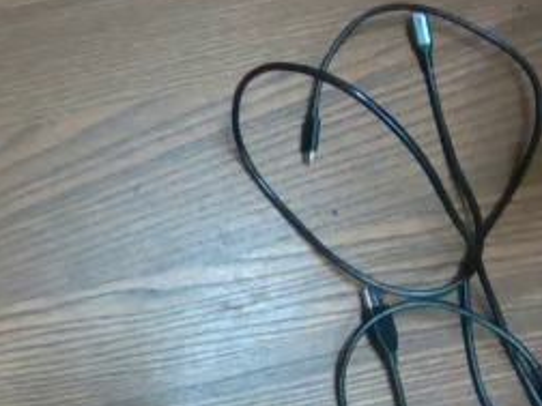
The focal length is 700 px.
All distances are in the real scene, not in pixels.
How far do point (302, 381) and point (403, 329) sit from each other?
0.072 m

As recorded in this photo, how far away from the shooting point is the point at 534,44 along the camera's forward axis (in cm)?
53.3

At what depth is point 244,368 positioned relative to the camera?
43.7cm

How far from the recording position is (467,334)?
0.465 metres

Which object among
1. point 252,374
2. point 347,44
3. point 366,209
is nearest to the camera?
point 252,374

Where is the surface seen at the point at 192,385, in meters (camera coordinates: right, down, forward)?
(-0.049, 0.113, 0.429)

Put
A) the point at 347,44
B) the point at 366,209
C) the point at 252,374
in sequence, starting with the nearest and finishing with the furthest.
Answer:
the point at 252,374
the point at 366,209
the point at 347,44

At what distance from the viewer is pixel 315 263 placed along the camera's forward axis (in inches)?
18.23

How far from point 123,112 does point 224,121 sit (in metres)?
0.069

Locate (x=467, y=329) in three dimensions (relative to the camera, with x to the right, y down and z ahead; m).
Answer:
(0.120, 0.080, 0.466)

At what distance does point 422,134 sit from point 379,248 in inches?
3.40

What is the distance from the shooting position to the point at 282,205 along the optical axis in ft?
1.537

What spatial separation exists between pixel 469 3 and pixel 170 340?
1.050 feet

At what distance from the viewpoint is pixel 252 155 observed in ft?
1.564

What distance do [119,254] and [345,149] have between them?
0.548ft

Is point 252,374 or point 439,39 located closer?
point 252,374

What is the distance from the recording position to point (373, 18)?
1.706ft

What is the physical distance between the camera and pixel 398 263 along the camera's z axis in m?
0.472

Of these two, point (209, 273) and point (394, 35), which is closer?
point (209, 273)

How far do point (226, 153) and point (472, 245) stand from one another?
0.169 m

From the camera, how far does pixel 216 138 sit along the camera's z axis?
1.562 ft

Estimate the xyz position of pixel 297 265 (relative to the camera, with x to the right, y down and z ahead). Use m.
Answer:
(0.015, 0.040, 0.461)
